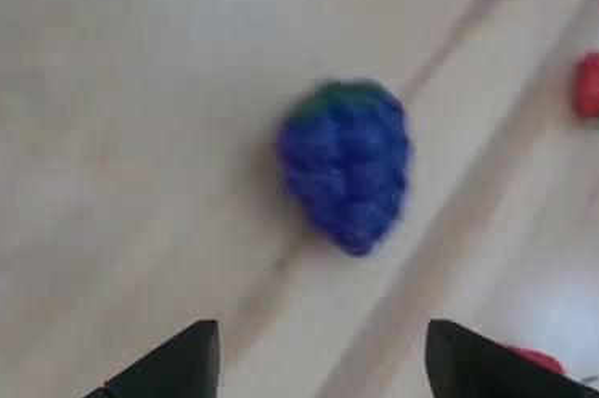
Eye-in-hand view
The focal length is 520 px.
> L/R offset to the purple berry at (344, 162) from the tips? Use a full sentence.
The side-to-side move that centers the gripper on the purple berry at (344, 162) is 10 millimeters to the right.
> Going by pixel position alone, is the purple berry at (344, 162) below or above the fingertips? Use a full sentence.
In the image, the purple berry at (344, 162) is above the fingertips.
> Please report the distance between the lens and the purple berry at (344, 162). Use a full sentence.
Relative to the camera, the purple berry at (344, 162) sits at a depth of 167 millimeters.
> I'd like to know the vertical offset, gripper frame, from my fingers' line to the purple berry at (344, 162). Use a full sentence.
In the wrist camera image, the vertical offset of the purple berry at (344, 162) from the gripper's pointing line is 27 millimeters up.
